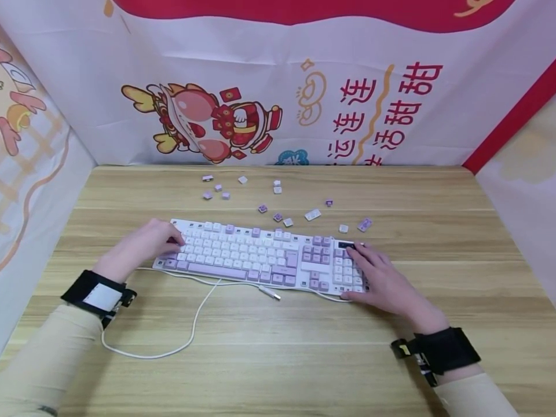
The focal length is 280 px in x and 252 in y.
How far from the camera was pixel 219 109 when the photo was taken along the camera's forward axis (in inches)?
22.66

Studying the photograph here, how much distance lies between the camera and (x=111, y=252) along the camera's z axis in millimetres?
421

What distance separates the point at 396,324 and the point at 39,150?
77.4cm

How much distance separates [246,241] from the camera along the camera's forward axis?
578mm

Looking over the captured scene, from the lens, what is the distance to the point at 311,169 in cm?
75.8

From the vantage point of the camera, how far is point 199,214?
0.632 metres

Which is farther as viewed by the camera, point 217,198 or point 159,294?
point 217,198

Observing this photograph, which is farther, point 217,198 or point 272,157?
point 272,157

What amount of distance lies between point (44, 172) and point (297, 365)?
63.3cm

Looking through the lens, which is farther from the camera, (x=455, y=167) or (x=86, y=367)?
(x=455, y=167)

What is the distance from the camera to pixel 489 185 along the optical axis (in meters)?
0.716

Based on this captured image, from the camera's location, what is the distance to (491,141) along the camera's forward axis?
2.305 feet

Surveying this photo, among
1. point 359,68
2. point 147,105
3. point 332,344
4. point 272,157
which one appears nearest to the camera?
point 332,344

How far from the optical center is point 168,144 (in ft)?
2.346

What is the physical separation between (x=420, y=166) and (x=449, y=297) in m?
0.399

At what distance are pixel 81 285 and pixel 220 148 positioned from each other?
43.8 cm

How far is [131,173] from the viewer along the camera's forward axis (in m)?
0.703

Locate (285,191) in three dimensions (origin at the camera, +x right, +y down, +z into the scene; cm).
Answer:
(1.7, -4.7, 69.3)

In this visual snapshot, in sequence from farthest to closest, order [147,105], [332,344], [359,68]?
1. [147,105]
2. [359,68]
3. [332,344]

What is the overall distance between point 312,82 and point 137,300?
59.1 centimetres

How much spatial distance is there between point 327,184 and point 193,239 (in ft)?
1.189

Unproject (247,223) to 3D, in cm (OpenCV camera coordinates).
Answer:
(-7.0, 3.7, 63.0)

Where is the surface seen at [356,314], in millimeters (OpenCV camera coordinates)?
(146, 221, 536)
